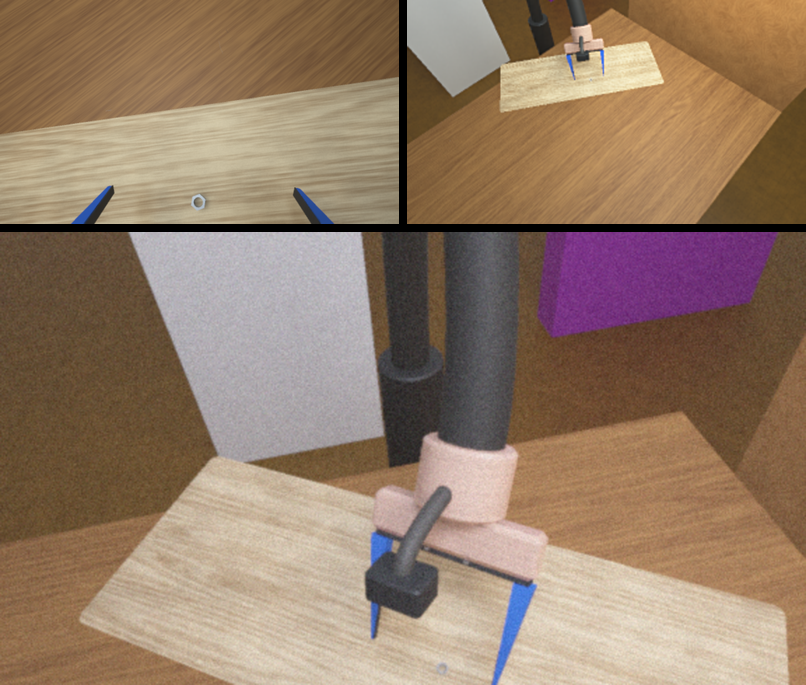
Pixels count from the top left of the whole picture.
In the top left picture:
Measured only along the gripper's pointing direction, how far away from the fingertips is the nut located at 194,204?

Something like 0.6 inches.

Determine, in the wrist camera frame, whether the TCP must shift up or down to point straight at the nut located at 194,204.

Go down to aim at the nut located at 194,204.

